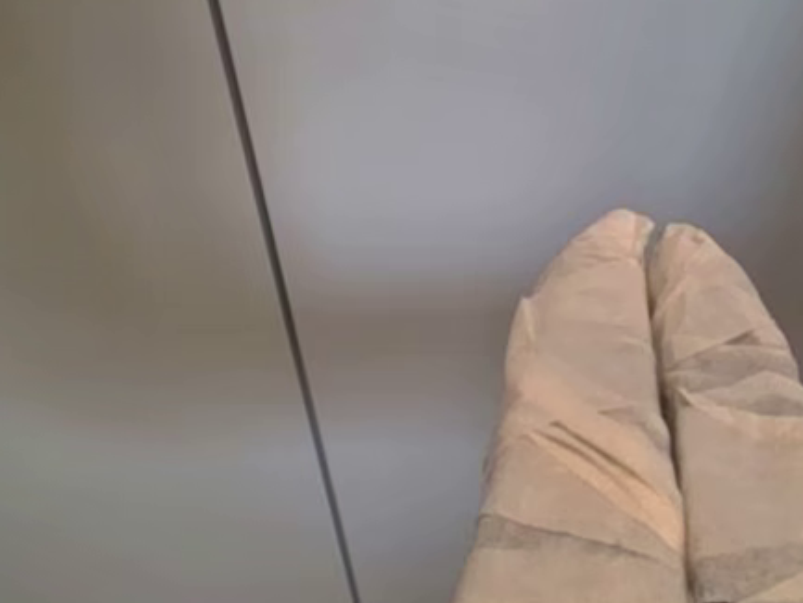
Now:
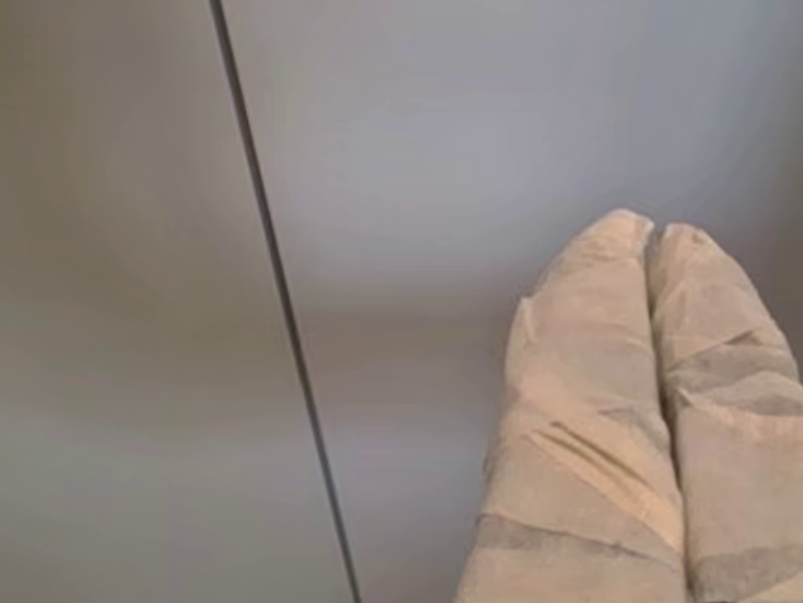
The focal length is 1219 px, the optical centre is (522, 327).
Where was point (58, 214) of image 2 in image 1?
[56, 215]
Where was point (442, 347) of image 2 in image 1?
[439, 347]
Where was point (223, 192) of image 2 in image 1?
[220, 192]
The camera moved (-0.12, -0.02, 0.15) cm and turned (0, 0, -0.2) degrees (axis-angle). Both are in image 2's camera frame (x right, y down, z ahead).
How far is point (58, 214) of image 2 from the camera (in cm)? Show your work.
Same point in image 1: (56, 215)
Lens distortion: small
With the camera's turn undone = (56, 215) rotated by (0, 0, 0.2) degrees = (56, 213)
Shift in x = 56 - 58 = -2 px, too small to triangulate
Depth by eye ≈ 53.2 cm
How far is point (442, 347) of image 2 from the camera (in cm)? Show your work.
Same point in image 1: (439, 347)
Lens distortion: small
With the camera's turn undone = (439, 347) rotated by (0, 0, 0.2) degrees = (439, 347)
Shift in x = 439 - 442 = -3 px, too small to triangulate
Depth by eye ≈ 63.4 cm
